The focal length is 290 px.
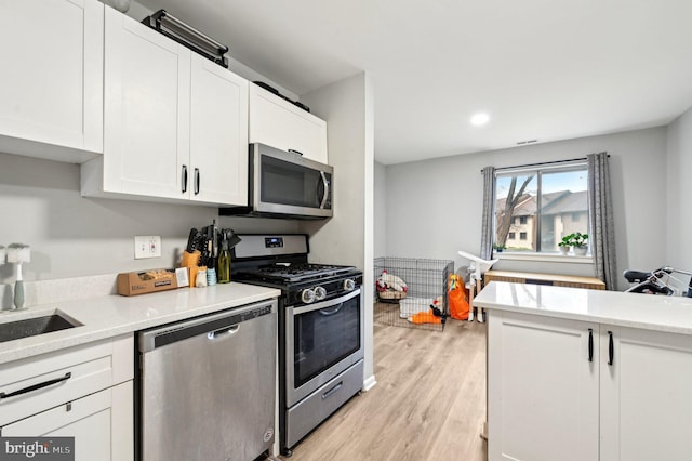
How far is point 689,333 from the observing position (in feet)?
3.54

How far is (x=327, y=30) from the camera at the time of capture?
1823 mm

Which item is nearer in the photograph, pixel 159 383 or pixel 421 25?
pixel 159 383

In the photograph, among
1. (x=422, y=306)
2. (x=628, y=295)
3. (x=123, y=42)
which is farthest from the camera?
(x=422, y=306)

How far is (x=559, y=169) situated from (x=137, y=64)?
4.82m

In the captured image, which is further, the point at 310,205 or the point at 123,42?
the point at 310,205

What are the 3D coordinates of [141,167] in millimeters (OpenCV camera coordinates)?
(-978, -302, 1382)

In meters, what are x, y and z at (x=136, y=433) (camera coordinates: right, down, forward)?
(-0.78, 0.75, 1.08)

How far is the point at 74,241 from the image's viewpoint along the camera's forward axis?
4.64 feet

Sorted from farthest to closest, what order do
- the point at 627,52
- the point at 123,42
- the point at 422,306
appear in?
the point at 422,306 → the point at 627,52 → the point at 123,42

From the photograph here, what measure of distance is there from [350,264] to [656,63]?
2746 millimetres

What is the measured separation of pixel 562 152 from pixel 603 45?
2.33 meters

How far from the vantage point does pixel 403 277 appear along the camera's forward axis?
516 centimetres

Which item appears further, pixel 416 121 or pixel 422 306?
pixel 422 306

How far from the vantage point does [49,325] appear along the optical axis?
124cm

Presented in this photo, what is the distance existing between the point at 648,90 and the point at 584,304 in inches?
98.5

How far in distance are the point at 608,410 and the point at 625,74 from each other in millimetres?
2541

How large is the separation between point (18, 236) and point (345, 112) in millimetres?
2049

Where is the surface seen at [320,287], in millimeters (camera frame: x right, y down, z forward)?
(-153, 342, 1742)

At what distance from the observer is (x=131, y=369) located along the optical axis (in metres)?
1.07

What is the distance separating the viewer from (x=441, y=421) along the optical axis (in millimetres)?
1897

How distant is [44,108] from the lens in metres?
1.10

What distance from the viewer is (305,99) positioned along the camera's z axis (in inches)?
103
